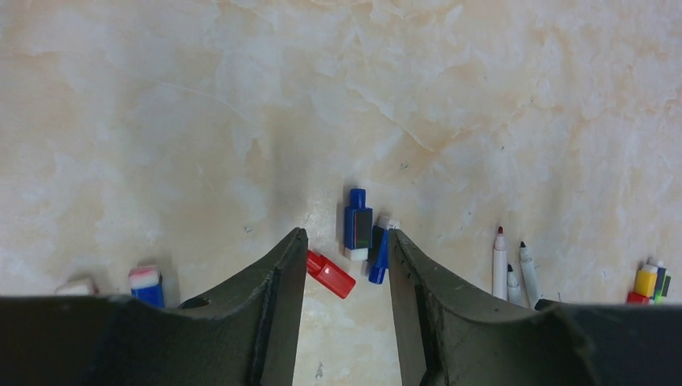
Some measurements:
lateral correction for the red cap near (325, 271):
left
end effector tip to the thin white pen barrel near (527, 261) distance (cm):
18.7
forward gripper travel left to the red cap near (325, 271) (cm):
0.8
